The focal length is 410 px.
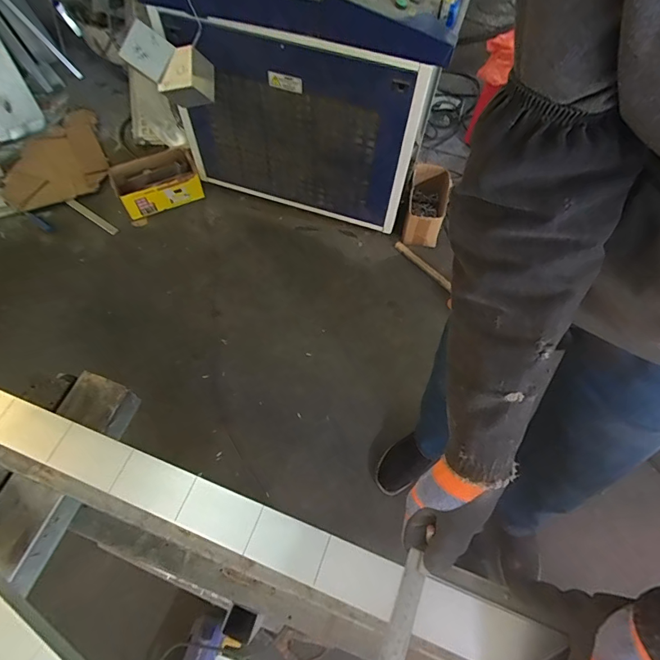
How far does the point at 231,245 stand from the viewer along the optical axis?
1454mm

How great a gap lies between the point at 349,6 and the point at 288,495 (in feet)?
3.875

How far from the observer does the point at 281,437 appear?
1.190 metres

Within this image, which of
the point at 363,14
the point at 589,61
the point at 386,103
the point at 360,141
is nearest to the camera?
the point at 589,61

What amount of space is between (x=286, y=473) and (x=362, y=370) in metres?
0.378

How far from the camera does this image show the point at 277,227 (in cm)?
148.9

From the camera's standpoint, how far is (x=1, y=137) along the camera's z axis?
1.683 m

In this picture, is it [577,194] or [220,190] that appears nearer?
[577,194]

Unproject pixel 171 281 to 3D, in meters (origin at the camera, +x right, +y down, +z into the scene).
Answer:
(-0.531, -0.162, 1.374)

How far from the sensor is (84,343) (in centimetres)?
127.5

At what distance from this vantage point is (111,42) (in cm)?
162.2

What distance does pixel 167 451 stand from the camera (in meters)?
1.126

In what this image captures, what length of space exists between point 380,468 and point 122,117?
1.992 meters

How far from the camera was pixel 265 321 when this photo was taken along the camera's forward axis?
135.5 cm

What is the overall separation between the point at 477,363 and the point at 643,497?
1130 millimetres

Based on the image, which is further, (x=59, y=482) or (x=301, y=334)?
(x=301, y=334)

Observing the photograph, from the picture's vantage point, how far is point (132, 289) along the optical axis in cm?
135.8

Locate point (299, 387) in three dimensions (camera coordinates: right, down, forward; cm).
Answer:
(-9.2, 17.5, 126.1)

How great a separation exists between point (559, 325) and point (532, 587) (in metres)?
0.252

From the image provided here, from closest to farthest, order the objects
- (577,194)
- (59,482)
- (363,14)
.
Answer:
(577,194)
(59,482)
(363,14)

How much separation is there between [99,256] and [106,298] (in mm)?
192

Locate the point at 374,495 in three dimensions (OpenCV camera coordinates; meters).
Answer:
(0.118, 0.437, 1.089)
